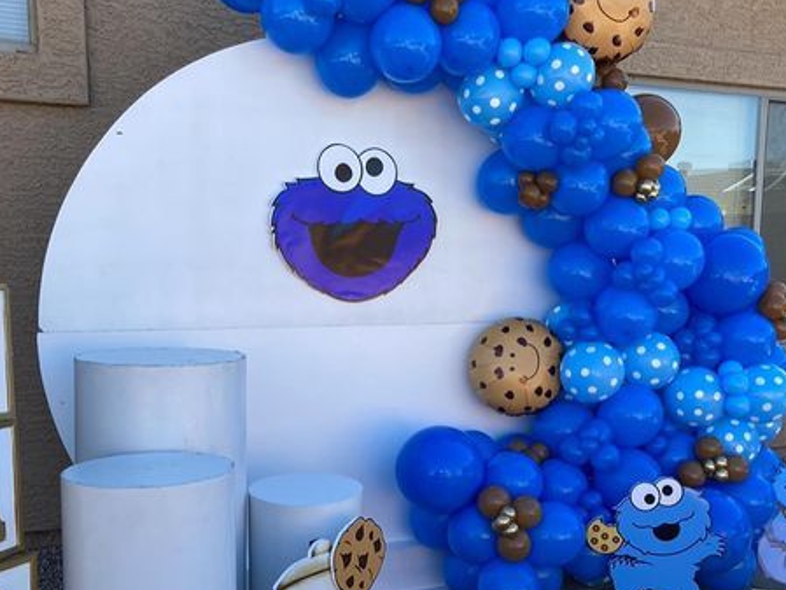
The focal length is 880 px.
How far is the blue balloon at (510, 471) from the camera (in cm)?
375.4
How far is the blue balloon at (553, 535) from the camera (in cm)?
376.4
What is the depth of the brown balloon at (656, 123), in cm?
452.0
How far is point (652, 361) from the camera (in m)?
3.93
